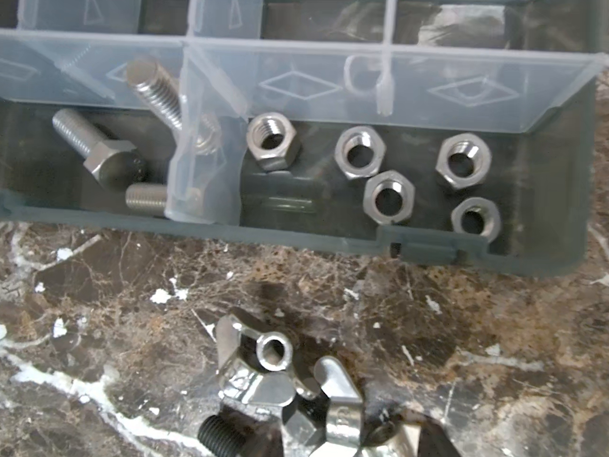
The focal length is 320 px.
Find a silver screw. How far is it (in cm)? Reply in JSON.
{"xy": [113, 162], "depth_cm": 15.7}
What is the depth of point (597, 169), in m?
0.158
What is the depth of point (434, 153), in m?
0.165
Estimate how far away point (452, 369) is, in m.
0.160
